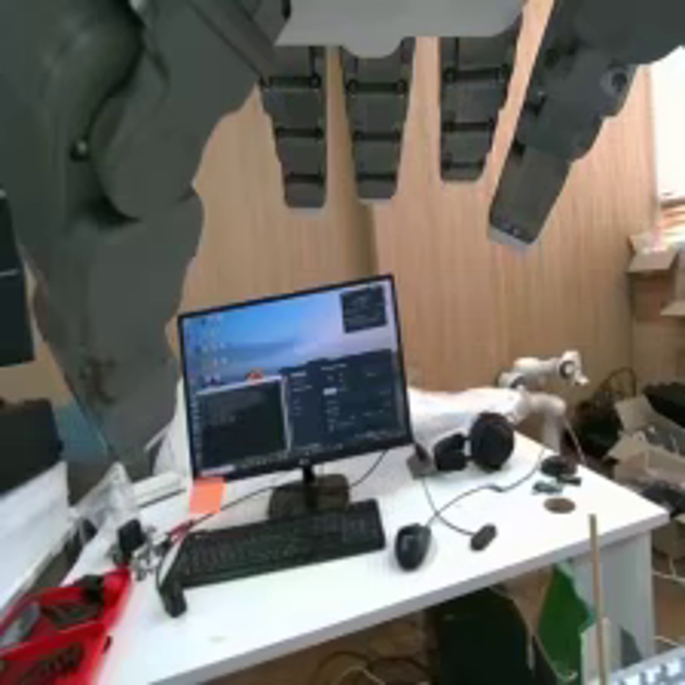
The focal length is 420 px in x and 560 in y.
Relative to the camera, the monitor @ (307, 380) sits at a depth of 103.2cm.
